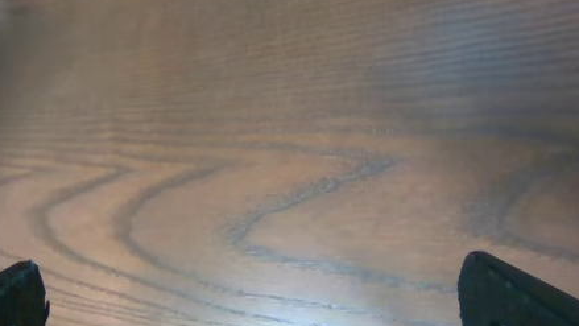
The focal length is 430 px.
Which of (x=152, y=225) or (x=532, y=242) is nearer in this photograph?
(x=532, y=242)

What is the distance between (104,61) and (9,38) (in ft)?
0.533

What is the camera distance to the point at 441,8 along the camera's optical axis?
24.6 centimetres

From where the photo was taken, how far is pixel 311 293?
0.243 m

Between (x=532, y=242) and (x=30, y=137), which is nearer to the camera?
(x=532, y=242)

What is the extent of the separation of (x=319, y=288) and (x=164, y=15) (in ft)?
0.786

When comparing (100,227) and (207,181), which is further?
(100,227)

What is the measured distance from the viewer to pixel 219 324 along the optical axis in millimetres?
261

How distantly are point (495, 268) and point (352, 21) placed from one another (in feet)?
0.682

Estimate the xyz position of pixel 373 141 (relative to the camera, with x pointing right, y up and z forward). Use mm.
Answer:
(47, 12, 247)

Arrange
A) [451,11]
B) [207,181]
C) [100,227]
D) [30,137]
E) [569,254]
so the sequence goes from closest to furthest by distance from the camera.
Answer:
[569,254] → [451,11] → [207,181] → [100,227] → [30,137]

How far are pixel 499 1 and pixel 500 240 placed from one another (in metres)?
0.125

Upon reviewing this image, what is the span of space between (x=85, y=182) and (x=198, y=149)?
11.1 centimetres

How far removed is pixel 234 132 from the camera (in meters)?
0.284

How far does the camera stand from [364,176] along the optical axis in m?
0.245

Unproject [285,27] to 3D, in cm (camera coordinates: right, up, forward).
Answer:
(-0.3, 9.2, 28.4)

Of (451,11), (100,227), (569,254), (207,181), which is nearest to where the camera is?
(569,254)

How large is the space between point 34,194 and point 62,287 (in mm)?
89

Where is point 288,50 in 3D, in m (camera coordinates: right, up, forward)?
(-0.001, 0.074, 0.280)

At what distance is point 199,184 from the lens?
0.940 ft

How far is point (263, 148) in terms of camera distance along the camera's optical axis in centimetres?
27.3

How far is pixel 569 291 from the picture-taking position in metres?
0.202

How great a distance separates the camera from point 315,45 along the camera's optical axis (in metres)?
0.273
